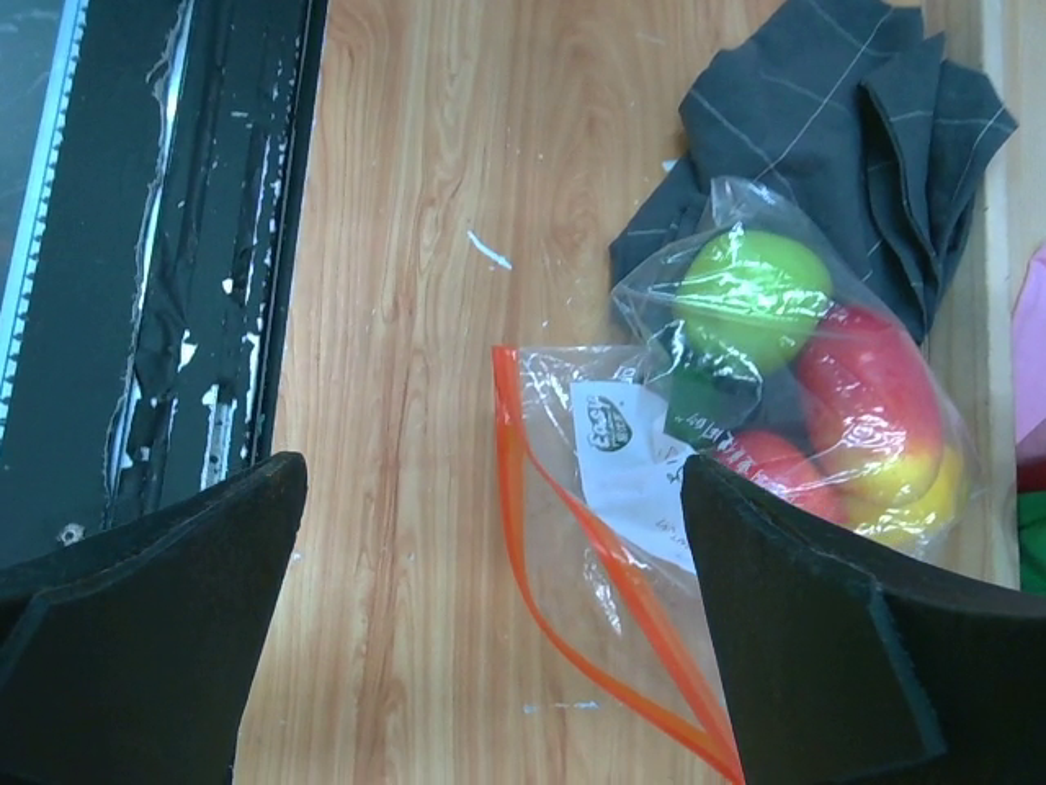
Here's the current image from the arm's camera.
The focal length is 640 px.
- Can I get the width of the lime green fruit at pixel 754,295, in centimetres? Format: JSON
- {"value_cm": 7}
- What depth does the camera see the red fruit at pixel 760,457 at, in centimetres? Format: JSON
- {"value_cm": 27}
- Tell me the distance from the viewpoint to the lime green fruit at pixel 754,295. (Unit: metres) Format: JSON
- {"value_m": 0.31}
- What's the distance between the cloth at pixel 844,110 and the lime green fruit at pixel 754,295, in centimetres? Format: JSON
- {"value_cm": 19}
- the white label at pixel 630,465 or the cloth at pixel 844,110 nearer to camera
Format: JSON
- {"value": "white label"}
